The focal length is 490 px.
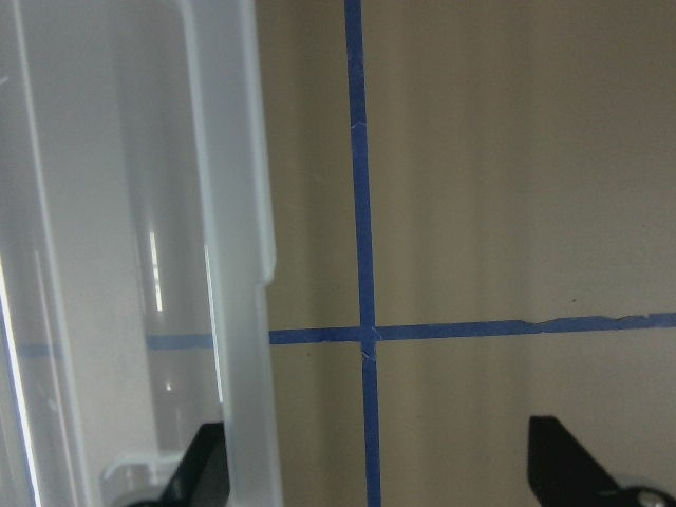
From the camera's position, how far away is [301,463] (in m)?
0.340

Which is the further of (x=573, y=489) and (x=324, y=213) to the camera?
(x=324, y=213)

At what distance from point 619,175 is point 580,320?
9.7cm

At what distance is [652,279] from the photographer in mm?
319

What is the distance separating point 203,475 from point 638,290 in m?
0.305

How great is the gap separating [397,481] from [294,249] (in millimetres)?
178

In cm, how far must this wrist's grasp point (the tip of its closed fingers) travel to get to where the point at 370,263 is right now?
16.6

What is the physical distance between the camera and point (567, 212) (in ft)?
1.024

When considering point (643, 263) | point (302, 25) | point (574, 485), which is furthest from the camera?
point (643, 263)

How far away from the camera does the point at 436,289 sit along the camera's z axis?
320 mm

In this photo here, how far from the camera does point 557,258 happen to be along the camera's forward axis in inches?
12.47

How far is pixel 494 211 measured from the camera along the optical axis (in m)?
0.312

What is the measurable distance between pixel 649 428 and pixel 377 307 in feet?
0.679

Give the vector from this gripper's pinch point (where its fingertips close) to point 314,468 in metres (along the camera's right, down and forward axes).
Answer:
(-0.032, 0.092, 0.181)

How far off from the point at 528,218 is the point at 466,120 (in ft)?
0.242

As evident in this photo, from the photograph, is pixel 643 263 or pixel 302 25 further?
pixel 643 263

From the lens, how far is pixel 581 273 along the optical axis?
0.318m

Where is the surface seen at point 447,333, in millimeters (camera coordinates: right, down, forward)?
(69, 55, 325)

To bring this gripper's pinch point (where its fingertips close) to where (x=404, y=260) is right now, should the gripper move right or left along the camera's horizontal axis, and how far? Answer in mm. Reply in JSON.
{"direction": "right", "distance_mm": 28}

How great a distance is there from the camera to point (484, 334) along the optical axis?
32.5 centimetres

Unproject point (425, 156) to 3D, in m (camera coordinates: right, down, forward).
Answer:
(0.051, -0.059, 0.307)

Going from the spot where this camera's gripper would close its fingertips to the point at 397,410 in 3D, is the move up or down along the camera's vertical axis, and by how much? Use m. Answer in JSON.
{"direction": "down", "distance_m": 0.049}

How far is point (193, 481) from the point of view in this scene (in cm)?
11.3

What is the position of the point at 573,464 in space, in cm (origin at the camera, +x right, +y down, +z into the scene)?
(5.6, 5.2, 11.9)

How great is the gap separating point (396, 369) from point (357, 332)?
0.037 metres

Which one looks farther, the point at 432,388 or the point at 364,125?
the point at 432,388

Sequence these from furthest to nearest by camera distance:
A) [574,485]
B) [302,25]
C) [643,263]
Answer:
[643,263] > [302,25] > [574,485]
